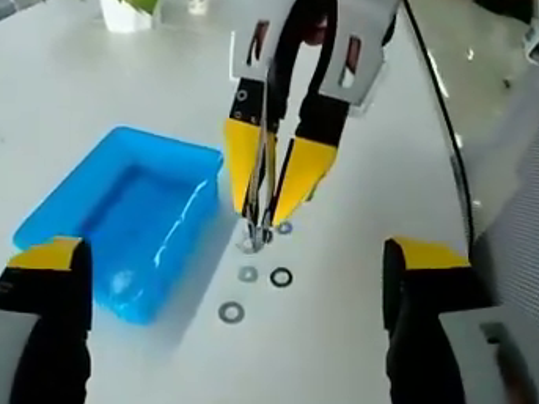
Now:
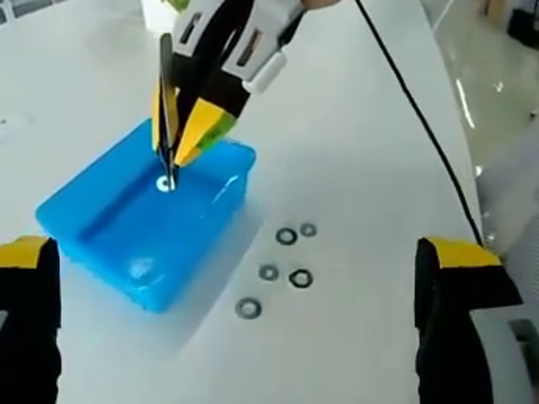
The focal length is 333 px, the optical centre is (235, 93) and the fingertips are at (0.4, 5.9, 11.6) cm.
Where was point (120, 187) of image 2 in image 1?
[94, 201]
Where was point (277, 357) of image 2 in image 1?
[264, 359]
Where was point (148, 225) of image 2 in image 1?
[126, 237]
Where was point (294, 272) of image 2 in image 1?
[274, 271]
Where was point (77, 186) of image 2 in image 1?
[52, 204]
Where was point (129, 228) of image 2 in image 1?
[108, 242]
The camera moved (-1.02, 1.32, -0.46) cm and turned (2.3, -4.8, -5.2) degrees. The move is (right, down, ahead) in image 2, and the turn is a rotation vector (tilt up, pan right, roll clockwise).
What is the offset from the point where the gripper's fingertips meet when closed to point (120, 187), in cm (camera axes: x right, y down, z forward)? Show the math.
Match in image 1: (94, 201)
Lens distortion: too large to triangulate
Depth ≈ 30.2 cm
Right of the camera ≈ -11.3 cm
Down from the camera ≈ 9.2 cm
From the fingertips = (right, down, depth) - fingertips = (-11.3, 9.2, 30.2) - (0.4, 5.9, 11.6) = (-11.7, 3.3, 18.6) cm
If I closed now, would that point be between the fingertips? no
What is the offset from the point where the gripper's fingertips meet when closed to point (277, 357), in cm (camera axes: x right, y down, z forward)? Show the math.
Match in image 1: (264, 359)
Lens distortion: too large to triangulate
Depth ≈ 17.3 cm
Right of the camera ≈ 2.8 cm
Down from the camera ≈ 18.0 cm
From the fingertips = (right, down, depth) - fingertips = (2.8, 18.0, 17.3) - (0.4, 5.9, 11.6) = (2.4, 12.1, 5.7) cm
If I closed now, would that point be between the fingertips? no
